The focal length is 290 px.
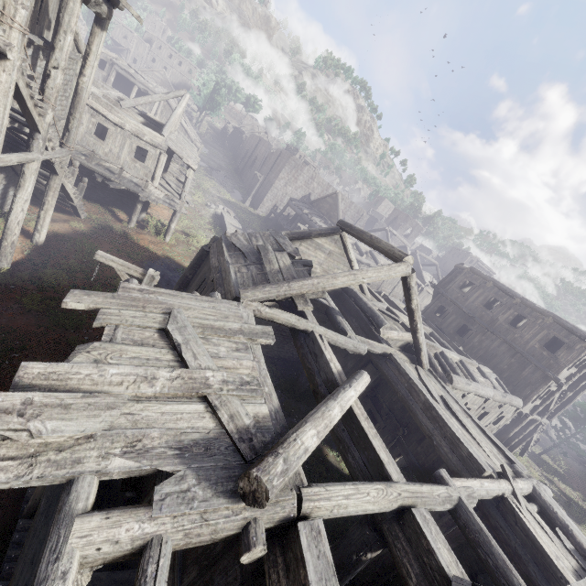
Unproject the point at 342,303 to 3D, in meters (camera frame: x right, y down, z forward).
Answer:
(2.39, 0.50, 14.03)

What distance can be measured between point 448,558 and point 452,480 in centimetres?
205

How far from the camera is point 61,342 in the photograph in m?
10.1

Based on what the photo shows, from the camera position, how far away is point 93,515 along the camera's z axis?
289 cm

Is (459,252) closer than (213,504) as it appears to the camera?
No

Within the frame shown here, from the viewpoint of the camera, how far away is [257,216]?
4016 centimetres

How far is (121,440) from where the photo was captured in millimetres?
3529

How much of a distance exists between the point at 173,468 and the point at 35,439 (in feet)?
4.76

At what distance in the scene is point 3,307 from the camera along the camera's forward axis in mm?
9844

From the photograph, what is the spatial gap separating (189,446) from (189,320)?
2.64 meters

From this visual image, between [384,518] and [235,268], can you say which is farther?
[235,268]

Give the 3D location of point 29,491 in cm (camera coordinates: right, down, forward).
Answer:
(-583, 439, 649)

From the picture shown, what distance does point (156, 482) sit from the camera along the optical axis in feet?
11.3

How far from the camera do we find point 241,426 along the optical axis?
431cm

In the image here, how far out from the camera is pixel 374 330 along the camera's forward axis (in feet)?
39.3

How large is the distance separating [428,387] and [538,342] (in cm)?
1390

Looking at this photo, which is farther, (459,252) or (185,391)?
(459,252)

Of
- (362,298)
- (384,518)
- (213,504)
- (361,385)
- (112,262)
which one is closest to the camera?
(213,504)

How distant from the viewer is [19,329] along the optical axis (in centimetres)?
960

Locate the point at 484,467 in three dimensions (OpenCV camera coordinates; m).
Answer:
(4.97, 4.52, 7.59)

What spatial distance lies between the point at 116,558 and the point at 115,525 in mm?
300

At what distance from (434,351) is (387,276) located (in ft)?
25.0

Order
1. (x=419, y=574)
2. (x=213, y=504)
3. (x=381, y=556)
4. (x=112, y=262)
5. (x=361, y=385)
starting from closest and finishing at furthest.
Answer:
(x=213, y=504), (x=419, y=574), (x=361, y=385), (x=112, y=262), (x=381, y=556)
